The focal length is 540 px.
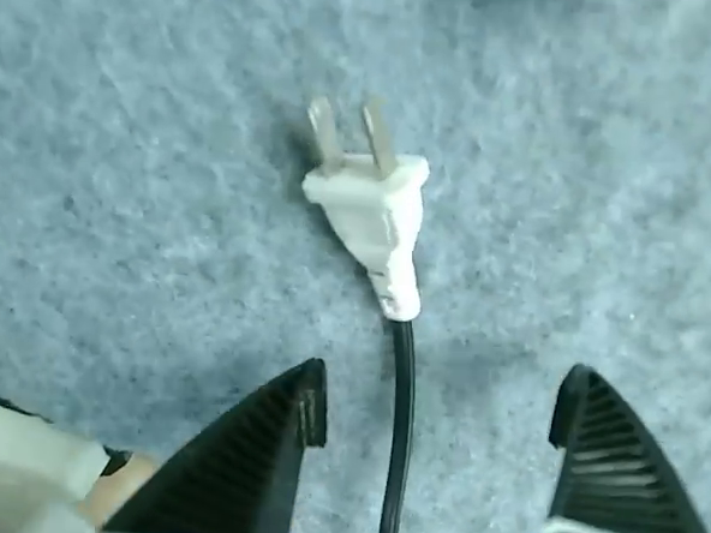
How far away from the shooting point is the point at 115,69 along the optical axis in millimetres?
111

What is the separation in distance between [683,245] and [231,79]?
0.10 meters

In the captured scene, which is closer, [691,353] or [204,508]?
[204,508]

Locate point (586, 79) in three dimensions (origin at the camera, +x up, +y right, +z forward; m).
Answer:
(0.036, 0.045, 0.106)

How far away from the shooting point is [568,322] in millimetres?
127

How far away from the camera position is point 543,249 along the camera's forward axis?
0.12 metres

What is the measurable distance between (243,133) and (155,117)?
1.8cm

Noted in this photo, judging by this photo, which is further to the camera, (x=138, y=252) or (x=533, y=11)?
(x=138, y=252)

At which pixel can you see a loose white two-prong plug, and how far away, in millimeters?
[372,216], 112 millimeters

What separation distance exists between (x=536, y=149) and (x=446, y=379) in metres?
0.06

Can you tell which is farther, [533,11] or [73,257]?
[73,257]

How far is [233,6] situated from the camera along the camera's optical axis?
10.5 centimetres

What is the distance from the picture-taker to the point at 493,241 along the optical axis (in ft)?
0.40

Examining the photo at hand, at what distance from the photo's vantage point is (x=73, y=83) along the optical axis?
0.11 meters

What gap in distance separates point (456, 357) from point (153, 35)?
97mm

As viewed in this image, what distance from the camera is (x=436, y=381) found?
5.38 inches

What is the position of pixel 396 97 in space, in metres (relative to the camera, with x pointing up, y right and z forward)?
(0.034, 0.008, 0.109)

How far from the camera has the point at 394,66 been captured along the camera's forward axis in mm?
107
